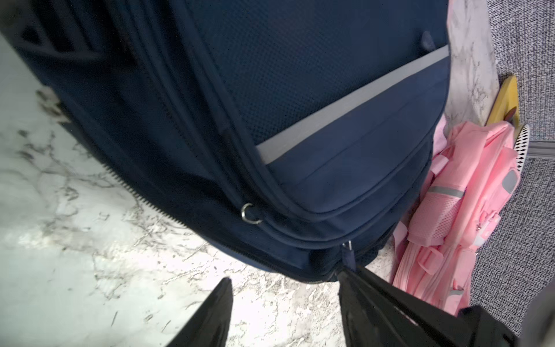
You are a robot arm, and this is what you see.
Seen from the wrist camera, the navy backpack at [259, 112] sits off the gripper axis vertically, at 7.2 cm up.
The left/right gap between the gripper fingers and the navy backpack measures 1.0 cm left.
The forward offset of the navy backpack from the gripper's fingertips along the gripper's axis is 2.8 cm.
